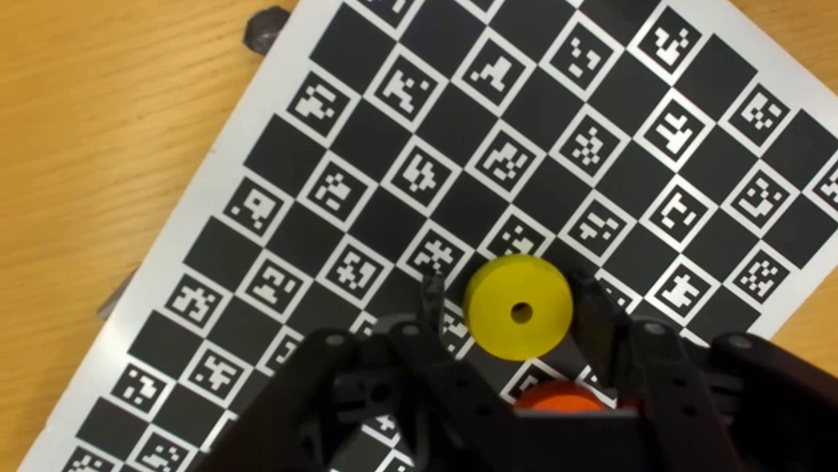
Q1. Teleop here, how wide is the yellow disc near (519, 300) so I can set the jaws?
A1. 4 cm

